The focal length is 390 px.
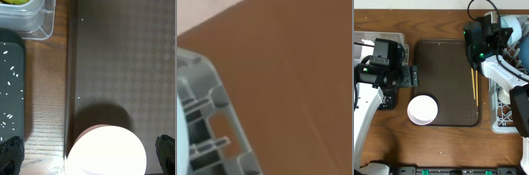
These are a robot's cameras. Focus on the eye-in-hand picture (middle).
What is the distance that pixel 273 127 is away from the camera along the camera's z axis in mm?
662

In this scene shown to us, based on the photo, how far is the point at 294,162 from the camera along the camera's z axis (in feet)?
2.141

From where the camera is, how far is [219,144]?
50.1cm

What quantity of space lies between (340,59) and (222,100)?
211 millimetres

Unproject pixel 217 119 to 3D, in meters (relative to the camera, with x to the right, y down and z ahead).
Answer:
(-0.064, 0.043, 0.535)

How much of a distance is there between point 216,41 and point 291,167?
0.790ft

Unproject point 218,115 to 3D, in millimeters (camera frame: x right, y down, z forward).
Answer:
(-63, 38, 537)

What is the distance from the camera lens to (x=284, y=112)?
65.8 cm

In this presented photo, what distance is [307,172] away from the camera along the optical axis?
0.649m

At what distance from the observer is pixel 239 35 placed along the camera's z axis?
2.230ft

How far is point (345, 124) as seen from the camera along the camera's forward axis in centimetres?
64.0

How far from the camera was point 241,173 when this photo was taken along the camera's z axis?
1.660 ft

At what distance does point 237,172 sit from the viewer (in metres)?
0.508

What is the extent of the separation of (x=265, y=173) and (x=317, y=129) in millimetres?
107

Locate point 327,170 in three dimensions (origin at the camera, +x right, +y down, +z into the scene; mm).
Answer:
(89, 126, 643)
